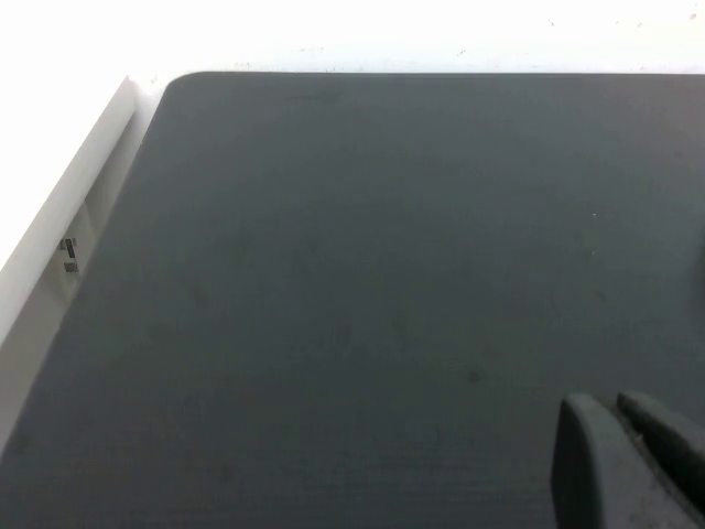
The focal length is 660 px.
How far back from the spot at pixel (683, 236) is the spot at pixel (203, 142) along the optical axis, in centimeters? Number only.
9.3

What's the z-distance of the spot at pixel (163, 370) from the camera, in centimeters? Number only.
34.2

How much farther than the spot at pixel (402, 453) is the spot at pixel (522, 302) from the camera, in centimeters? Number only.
7.3

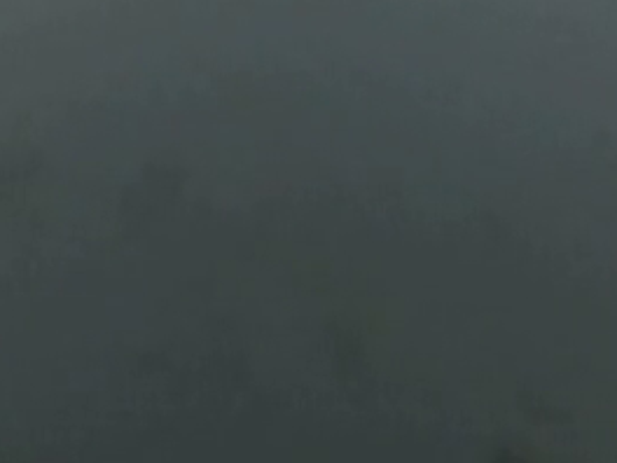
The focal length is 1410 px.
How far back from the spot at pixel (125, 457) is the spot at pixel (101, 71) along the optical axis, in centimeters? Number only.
12.4

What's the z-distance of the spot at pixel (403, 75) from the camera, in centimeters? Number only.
46.5

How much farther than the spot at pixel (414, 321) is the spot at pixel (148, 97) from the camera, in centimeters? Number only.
7.5

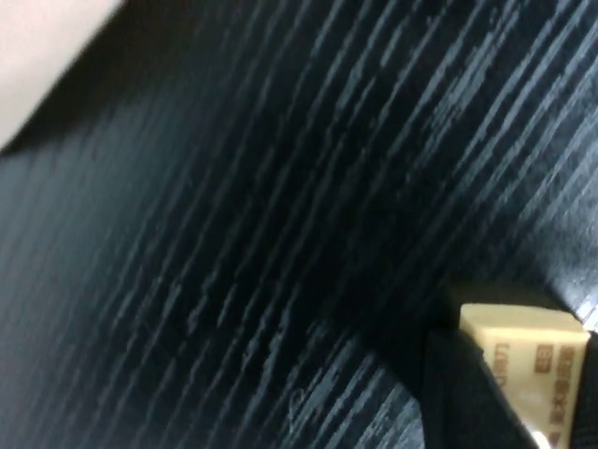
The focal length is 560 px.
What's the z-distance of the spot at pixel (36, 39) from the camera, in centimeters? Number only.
10.6

